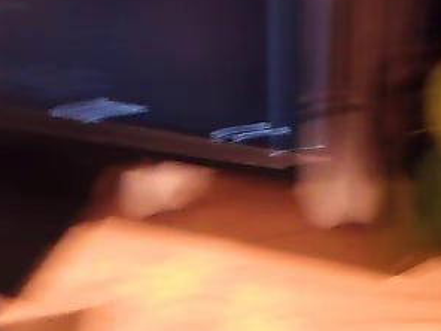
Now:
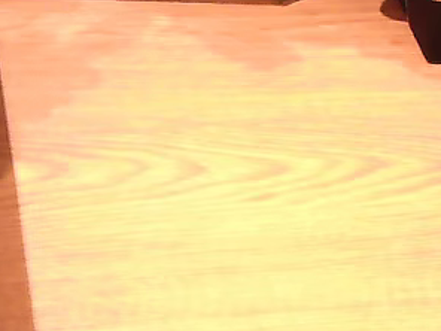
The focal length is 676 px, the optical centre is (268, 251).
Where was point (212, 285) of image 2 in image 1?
out of view
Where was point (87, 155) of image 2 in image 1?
out of view
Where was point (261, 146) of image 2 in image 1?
out of view
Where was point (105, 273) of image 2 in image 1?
out of view
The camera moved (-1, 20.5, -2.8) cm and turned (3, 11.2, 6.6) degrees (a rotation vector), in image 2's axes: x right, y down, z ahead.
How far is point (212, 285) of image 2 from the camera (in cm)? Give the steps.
In image 1: out of view, so can't triangulate
Depth by eye ≈ 27.2 cm
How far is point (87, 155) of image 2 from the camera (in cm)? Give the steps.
In image 1: out of view, so can't triangulate
Depth by eye ≈ 33.8 cm
